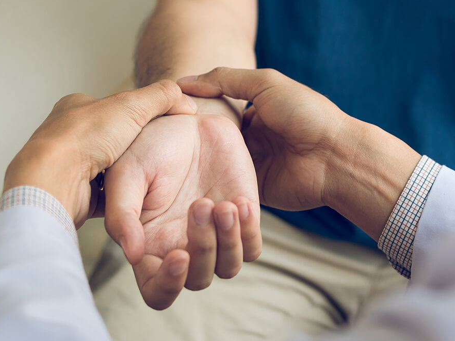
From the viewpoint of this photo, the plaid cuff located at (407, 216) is 461 millimeters away.
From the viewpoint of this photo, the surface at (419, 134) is 567 millimeters away.
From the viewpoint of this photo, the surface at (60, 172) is 350 millimeters away.
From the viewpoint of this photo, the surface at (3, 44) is 481 millimeters away.
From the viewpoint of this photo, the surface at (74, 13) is 547 millimeters away.
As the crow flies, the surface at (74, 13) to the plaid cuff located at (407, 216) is 322 millimeters.
